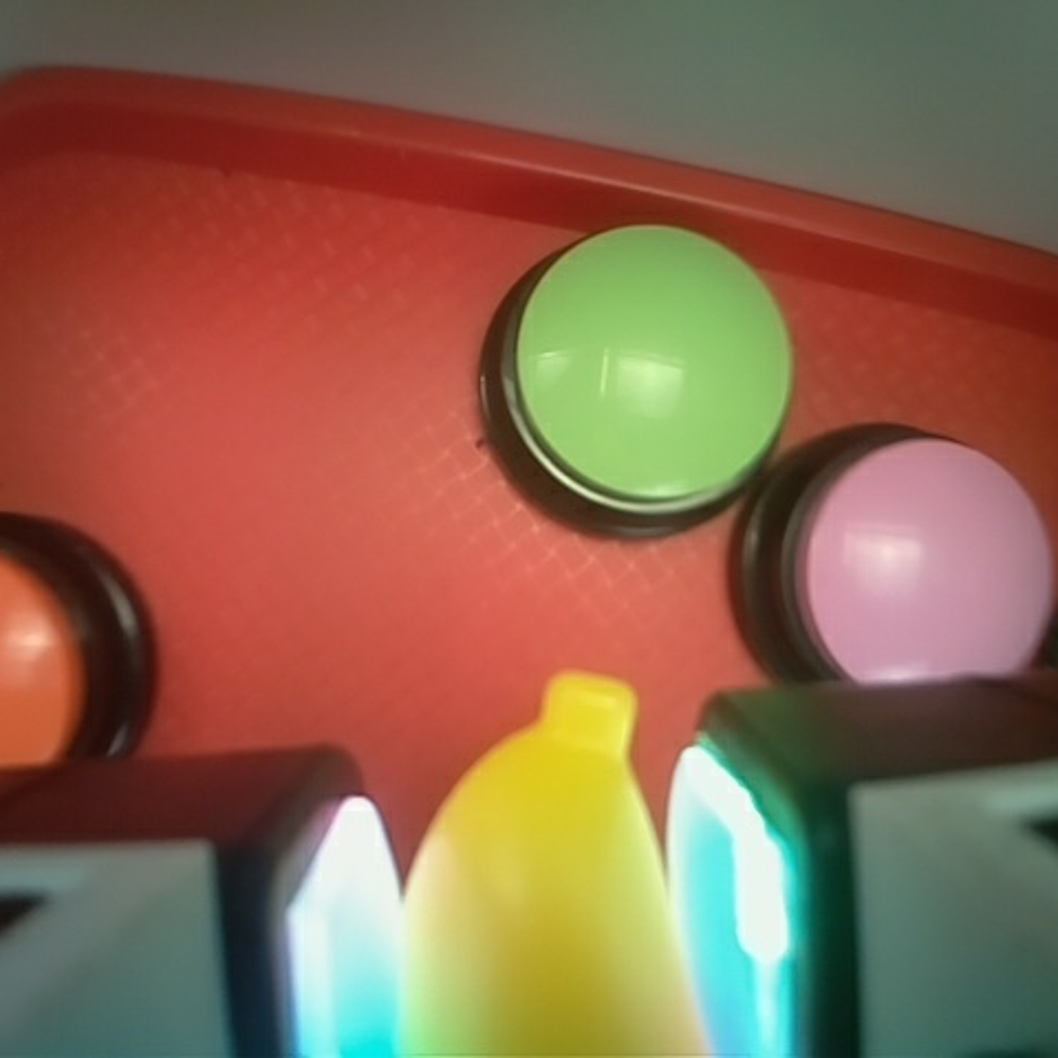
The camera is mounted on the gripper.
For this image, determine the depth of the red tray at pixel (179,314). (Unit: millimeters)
203 millimeters
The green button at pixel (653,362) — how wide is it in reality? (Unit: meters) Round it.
0.07 meters
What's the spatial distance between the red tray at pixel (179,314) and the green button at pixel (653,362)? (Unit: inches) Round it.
5 inches
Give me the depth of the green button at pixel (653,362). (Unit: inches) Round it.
7 inches
